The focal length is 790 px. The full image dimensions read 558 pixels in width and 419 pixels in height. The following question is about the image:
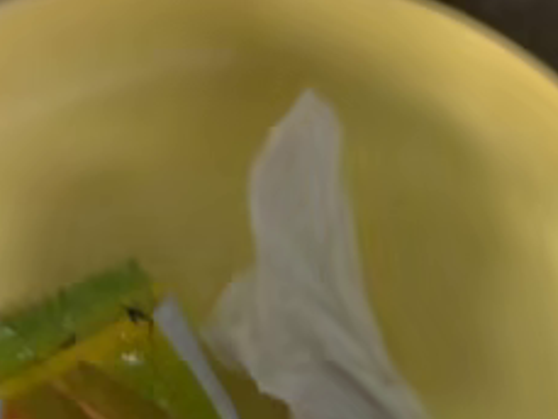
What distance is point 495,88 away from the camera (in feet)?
0.501

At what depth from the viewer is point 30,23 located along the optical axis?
0.156 metres

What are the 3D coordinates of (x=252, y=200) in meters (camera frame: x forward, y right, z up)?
(0.143, -0.004, 0.001)

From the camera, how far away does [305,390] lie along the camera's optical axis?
13.5 centimetres

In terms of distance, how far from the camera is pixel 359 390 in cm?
13.4

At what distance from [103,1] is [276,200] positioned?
4.9cm

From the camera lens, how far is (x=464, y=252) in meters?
0.158

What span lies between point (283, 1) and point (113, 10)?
0.031 meters

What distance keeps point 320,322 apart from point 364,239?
0.031 meters

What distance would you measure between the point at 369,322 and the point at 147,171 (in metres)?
0.054

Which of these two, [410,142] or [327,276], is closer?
[327,276]

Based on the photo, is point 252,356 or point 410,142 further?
point 410,142

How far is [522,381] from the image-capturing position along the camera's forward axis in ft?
0.500

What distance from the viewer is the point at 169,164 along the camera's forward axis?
0.164 metres

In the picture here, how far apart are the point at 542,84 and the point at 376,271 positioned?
0.050 m

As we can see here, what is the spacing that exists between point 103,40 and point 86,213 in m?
0.032

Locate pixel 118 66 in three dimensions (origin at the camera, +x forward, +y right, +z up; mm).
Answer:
(161, -29, 26)

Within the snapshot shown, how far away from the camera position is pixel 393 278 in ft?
0.522

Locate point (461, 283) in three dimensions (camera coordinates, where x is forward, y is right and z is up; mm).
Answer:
(158, 37, -15)

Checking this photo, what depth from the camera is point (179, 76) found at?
0.162 meters
